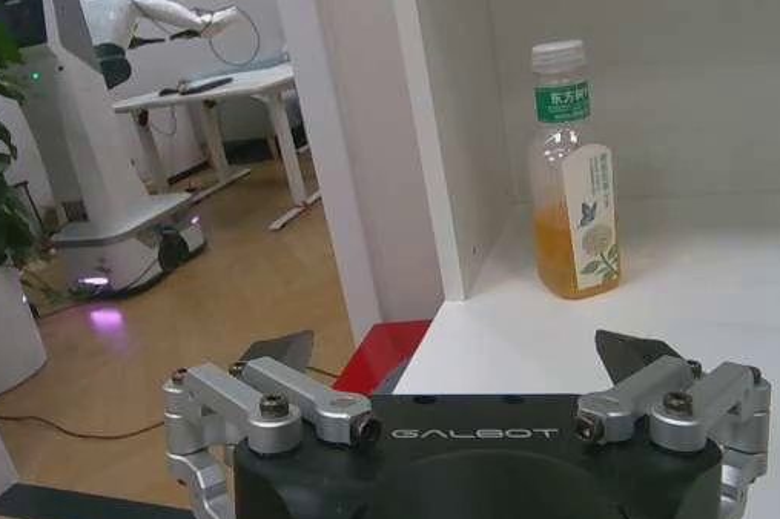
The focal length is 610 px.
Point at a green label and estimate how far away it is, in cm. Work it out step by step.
Location: (564, 103)
Opposite edges: (536, 107), (590, 100)
Span in the image = sqrt((590 - 536)^2 + (107 - 100)^2) = 54 px
Real span ≈ 4.0 cm
Distance from the camera = focal length * real span / span in the image = 610 * 4.0 / 54 = 45.2 cm
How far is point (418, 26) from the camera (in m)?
0.451
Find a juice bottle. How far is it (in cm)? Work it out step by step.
Location: (578, 249)
Opposite edges: (561, 41), (581, 297)
Span in the image = sqrt((581 - 561)^2 + (297 - 41)^2) = 257 px
Real span ≈ 20.3 cm
Distance from the camera = focal length * real span / span in the image = 610 * 20.3 / 257 = 48.2 cm
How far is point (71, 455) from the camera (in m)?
1.647
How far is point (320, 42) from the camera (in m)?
0.741
